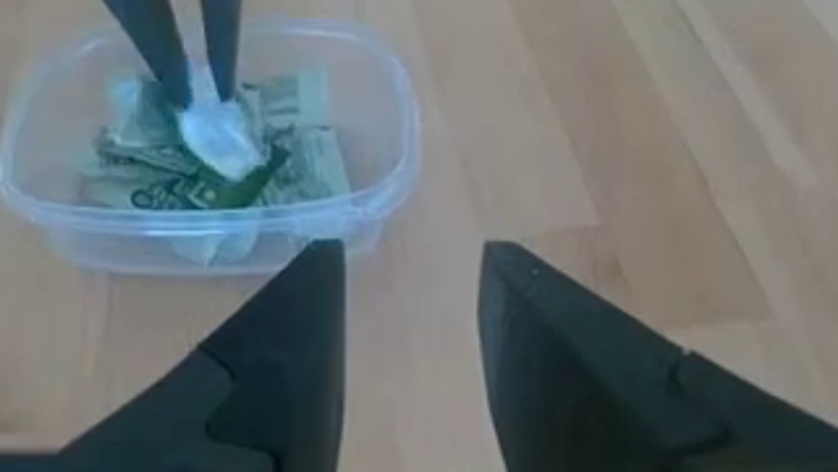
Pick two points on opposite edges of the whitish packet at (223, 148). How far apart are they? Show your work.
Real span ~ 3.4 cm
Opposite edges: (197, 94), (239, 179)
Apparent span = sqrt((239 - 197)**2 + (179 - 94)**2) = 95 px
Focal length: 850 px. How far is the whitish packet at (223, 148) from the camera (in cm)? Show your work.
Distance from the camera = focal length * real span / apparent span = 850 * 3.4 / 95 = 30.4 cm
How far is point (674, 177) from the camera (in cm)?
33.9
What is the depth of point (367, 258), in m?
0.315
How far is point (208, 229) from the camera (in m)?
0.278
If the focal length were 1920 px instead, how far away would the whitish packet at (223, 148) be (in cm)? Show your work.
Distance from the camera = focal length * real span / apparent span = 1920 * 3.4 / 95 = 68.7 cm
